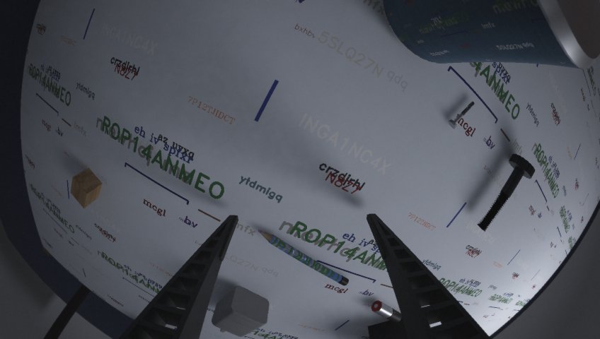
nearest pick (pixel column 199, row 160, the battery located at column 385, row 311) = pixel column 199, row 160
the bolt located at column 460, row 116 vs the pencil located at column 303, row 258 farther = the pencil
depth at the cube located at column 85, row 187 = 14.0 cm
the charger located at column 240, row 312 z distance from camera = 17.3 cm
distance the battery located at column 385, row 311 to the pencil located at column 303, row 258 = 12.6 cm
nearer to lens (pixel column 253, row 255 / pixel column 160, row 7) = pixel column 160, row 7
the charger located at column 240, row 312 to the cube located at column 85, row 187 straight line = 18.6 cm
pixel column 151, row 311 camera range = 7.3 cm
